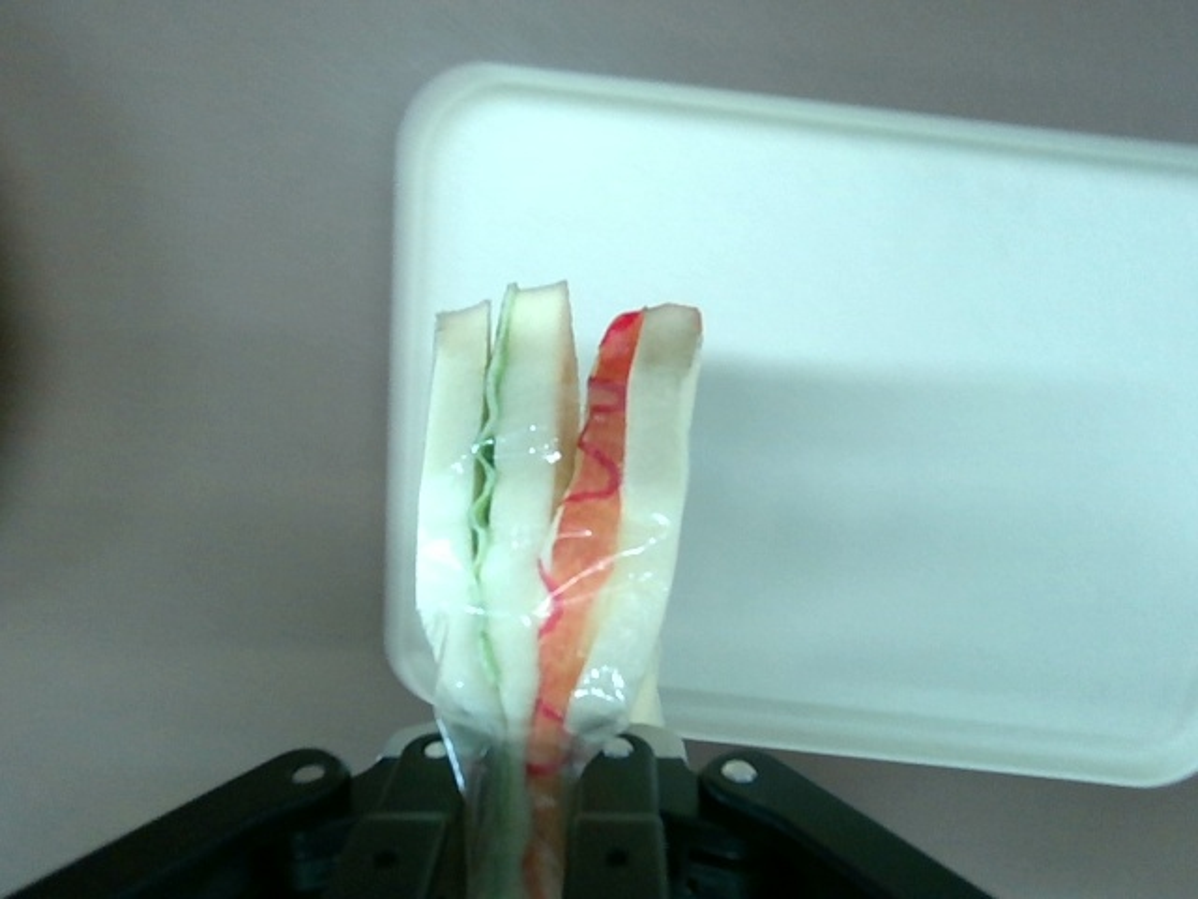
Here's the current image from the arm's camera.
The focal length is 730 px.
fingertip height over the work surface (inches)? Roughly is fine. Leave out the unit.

6

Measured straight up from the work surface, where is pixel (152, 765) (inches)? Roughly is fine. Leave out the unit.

0

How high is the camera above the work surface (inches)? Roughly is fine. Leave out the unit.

11

